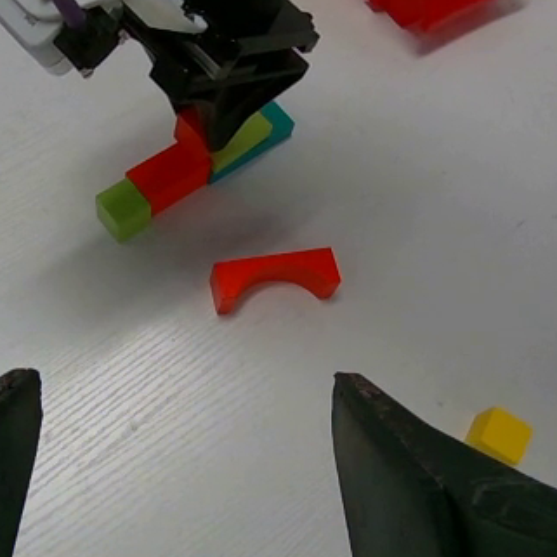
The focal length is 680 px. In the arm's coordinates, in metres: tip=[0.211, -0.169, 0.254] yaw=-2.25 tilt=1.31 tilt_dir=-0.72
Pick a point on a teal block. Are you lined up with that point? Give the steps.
Teal block: pixel (280, 120)
Spot straight below the gripper: (138, 524)
Gap right in the picture ≈ 0.085 m
Gap up in the picture ≈ 0.266 m
Picture right, in the arm's axes = (cos(yaw), sin(yaw)) = (cos(-2.25), sin(-2.25)) = (-0.628, -0.778)
Picture up, in the arm's axes = (-sin(yaw), cos(yaw)) = (0.778, -0.628)
Move = gap right × picture right + gap up × picture up = 0.085 × (-0.628, -0.778) + 0.266 × (0.778, -0.628) = (0.154, -0.233) m
Target = tip + move = (0.211, -0.169) + (0.154, -0.233) = (0.365, -0.402) m
Length of the move = √(0.154² + (-0.233)²) = 0.279 m
Lined up (within 0.02 m)? 0.279 ≥ 0.02, so no
